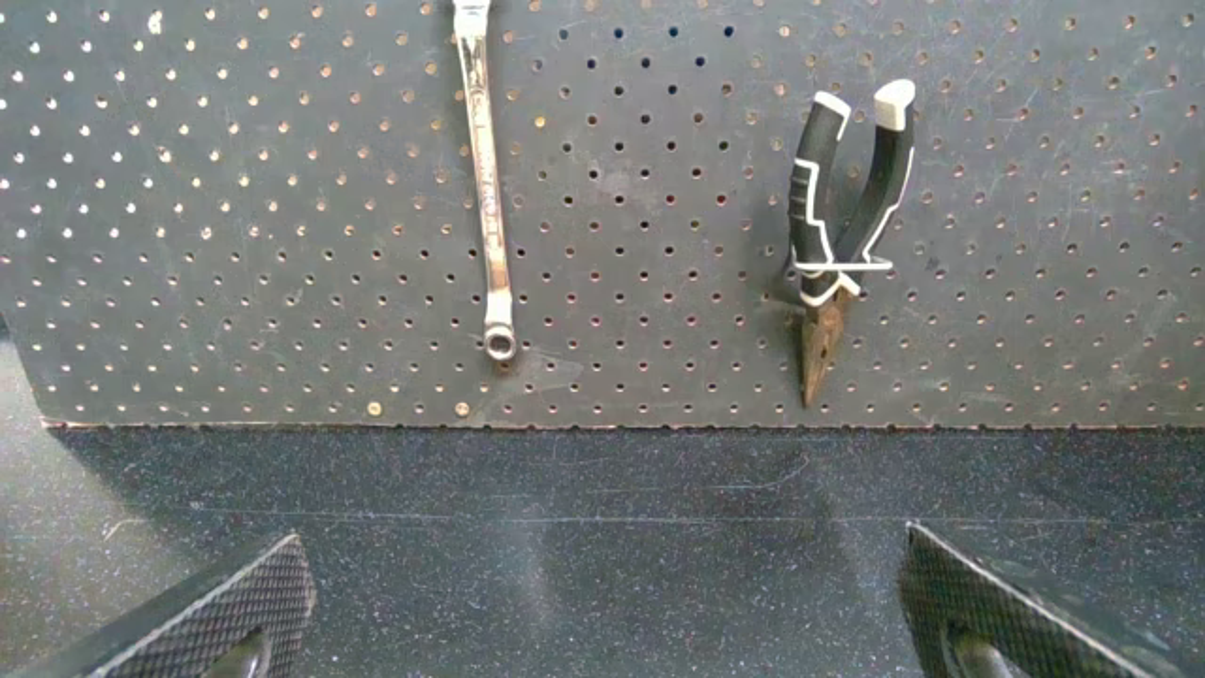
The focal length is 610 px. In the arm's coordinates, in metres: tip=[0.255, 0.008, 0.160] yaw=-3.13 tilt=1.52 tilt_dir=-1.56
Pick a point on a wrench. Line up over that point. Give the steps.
Wrench: at (486, 179)
Spot straight below the gripper: below the image
Offset right in the image ≈ -0.067 m
Offset up in the image ≈ 0.236 m
Image right, in the arm's axes = (cos(yaw), sin(yaw)) = (cos(-3.13), sin(-3.13)) = (-1.000, -0.012)
Image up, in the arm's axes = (-sin(yaw), cos(yaw)) = (0.012, -1.000)
Move = offset right × image right + offset up × image up = -0.067 × (-1.000, -0.012) + 0.236 × (0.012, -1.000) = (0.070, -0.235) m
Target = tip + move = (0.255, 0.008) + (0.070, -0.235) = (0.325, -0.227) m
Distance to move = √(0.070² + (-0.235)²) = 0.245 m
Lined up before moving (within 0.02 m)? 0.245 ≥ 0.02, so no
